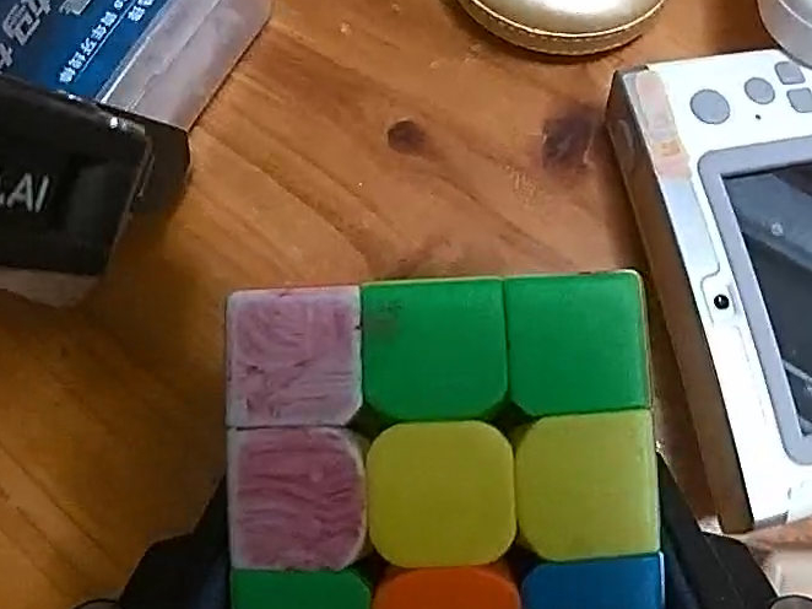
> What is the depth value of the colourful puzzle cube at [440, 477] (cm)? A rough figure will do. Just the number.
9
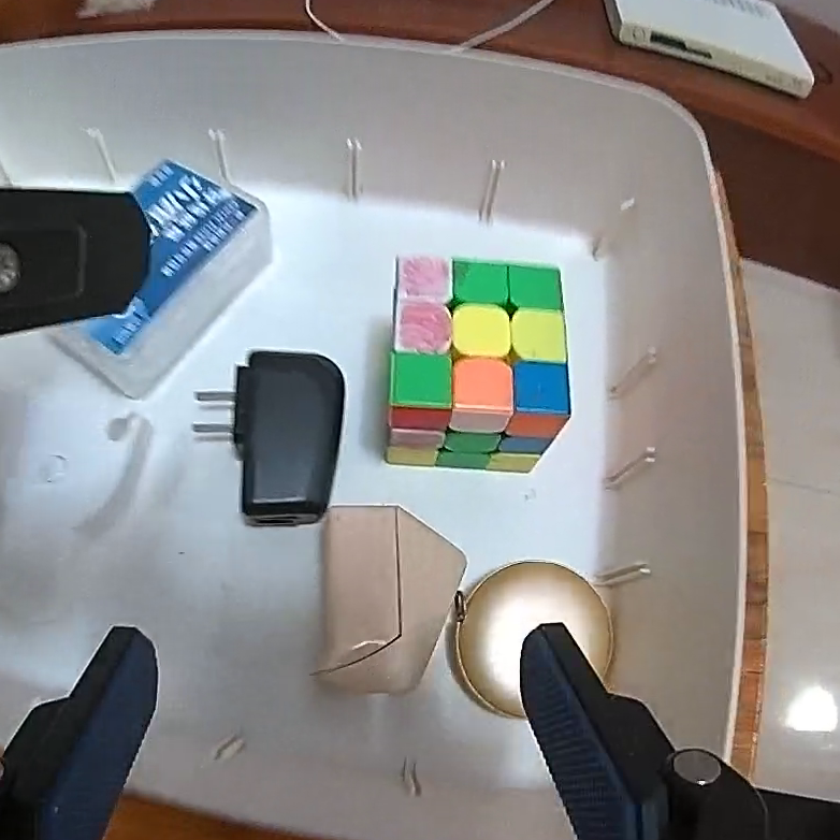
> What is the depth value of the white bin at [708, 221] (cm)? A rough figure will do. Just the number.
17
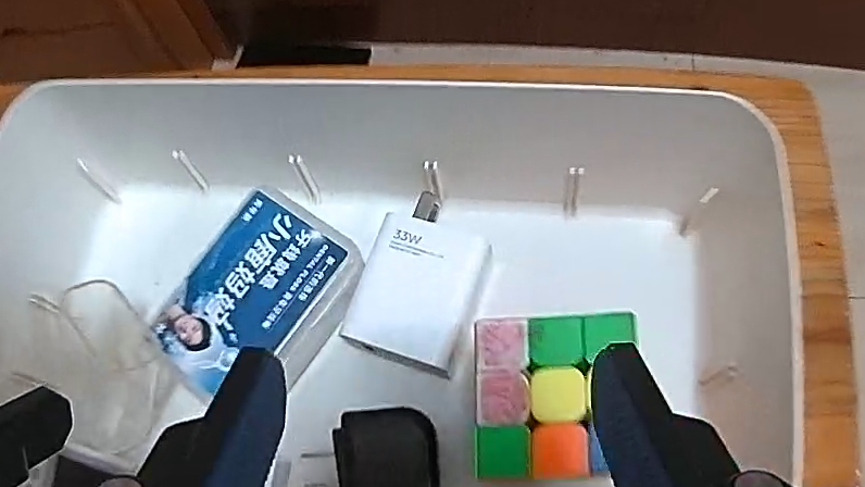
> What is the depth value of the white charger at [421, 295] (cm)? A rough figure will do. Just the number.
25
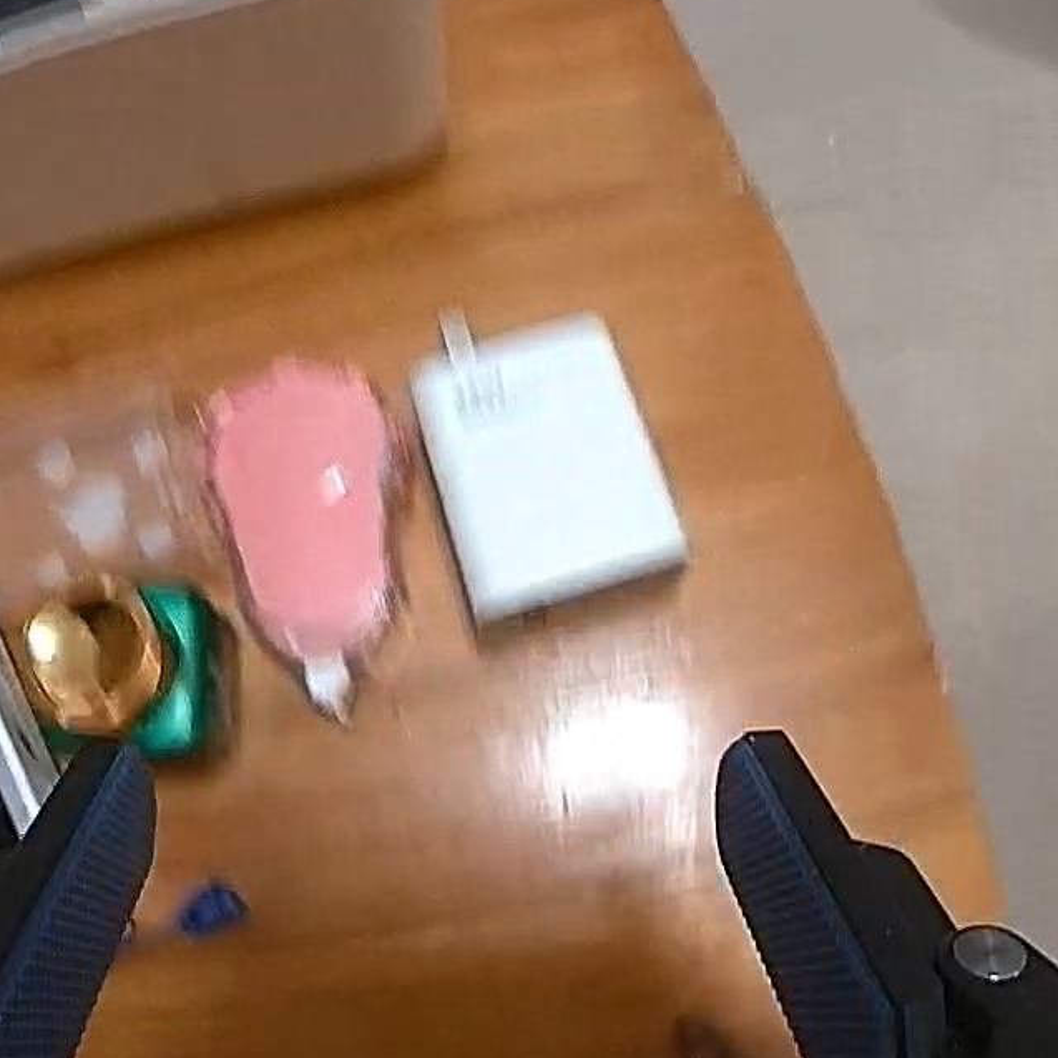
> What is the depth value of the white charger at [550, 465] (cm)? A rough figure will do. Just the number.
20
